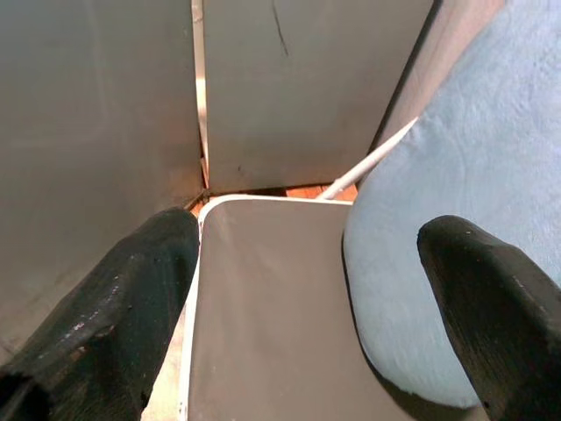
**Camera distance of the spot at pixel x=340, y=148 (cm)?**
The distance between the lens and the spot at pixel x=340, y=148 is 84.4 centimetres.

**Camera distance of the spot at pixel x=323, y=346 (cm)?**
The distance between the lens and the spot at pixel x=323, y=346 is 42.3 centimetres.

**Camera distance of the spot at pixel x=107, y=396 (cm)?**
The distance between the lens and the spot at pixel x=107, y=396 is 6.0 centimetres.

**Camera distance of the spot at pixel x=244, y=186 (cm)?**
The distance between the lens and the spot at pixel x=244, y=186 is 86.5 centimetres.

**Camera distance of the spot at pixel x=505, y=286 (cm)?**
The distance between the lens and the spot at pixel x=505, y=286 is 6.7 centimetres.

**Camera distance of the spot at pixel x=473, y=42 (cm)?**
The distance between the lens and the spot at pixel x=473, y=42 is 36.1 centimetres.

